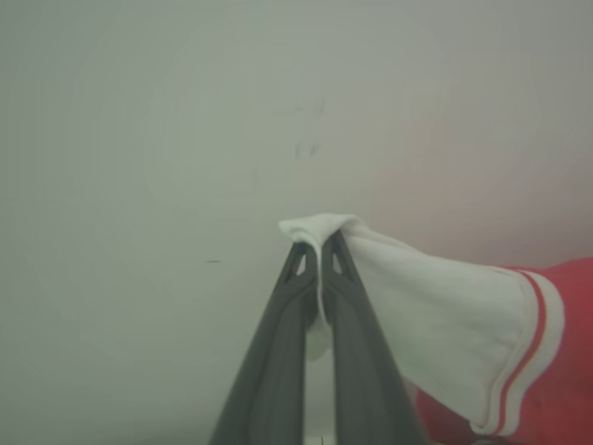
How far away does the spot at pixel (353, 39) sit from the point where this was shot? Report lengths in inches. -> The depth is 8.3in.
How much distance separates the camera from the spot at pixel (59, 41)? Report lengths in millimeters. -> 238mm, roughly.
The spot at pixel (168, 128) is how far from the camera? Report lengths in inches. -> The spot at pixel (168, 128) sits about 10.1in away.
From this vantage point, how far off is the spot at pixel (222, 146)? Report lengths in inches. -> 10.2in, roughly.
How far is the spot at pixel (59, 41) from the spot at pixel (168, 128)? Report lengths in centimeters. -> 10.2cm
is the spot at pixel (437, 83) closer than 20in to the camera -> yes
